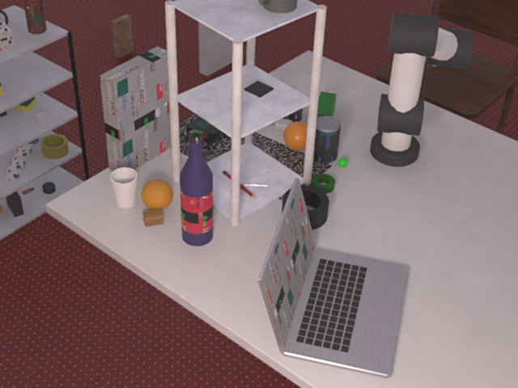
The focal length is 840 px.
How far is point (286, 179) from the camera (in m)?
2.212
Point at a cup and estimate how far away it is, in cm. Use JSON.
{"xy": [125, 186], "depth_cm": 205.4}
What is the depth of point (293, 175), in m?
2.227
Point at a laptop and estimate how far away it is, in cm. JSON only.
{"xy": [330, 298], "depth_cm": 187.0}
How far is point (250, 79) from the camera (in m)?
2.119
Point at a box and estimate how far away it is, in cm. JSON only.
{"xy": [206, 129], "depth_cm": 233.5}
